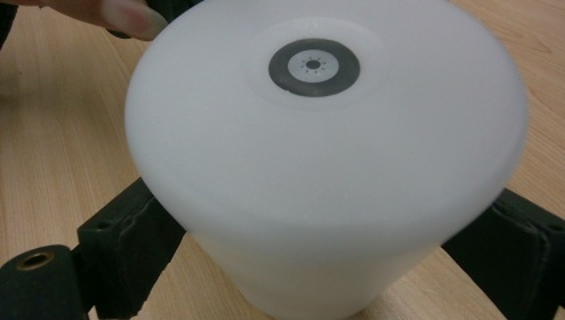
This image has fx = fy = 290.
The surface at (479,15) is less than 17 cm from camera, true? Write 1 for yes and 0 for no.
0

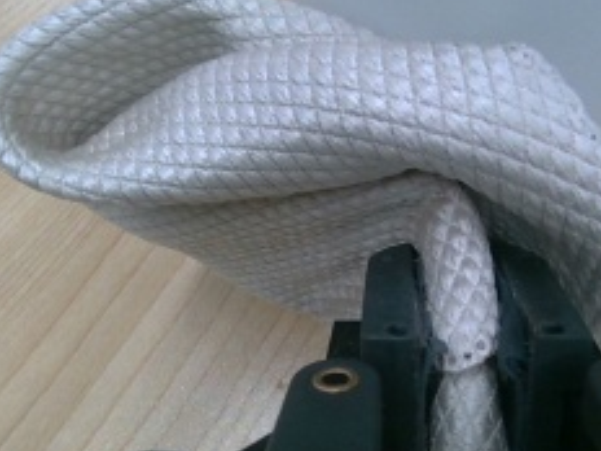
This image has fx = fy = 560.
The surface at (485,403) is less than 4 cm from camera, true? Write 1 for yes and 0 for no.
0

